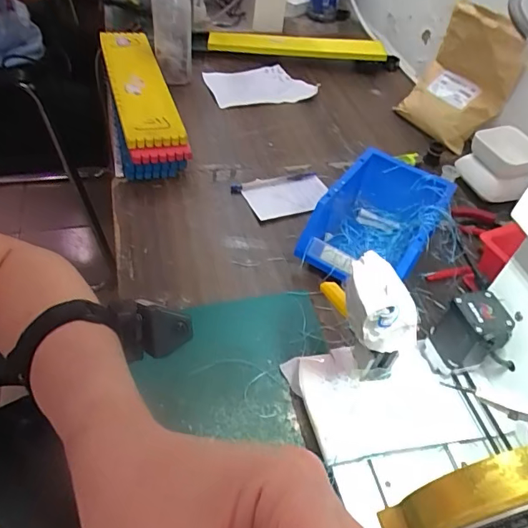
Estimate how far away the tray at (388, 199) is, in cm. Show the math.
Opposite edges: (402, 161), (340, 281)
Physical span ≈ 16.6 cm
Apparent span = √((402 - 340)² + (281 - 161)²) = 135 px
Focal length ≈ 470 px
Distance = focal length · physical span / apparent span = 470 · 16.6 / 135 = 57.8 cm
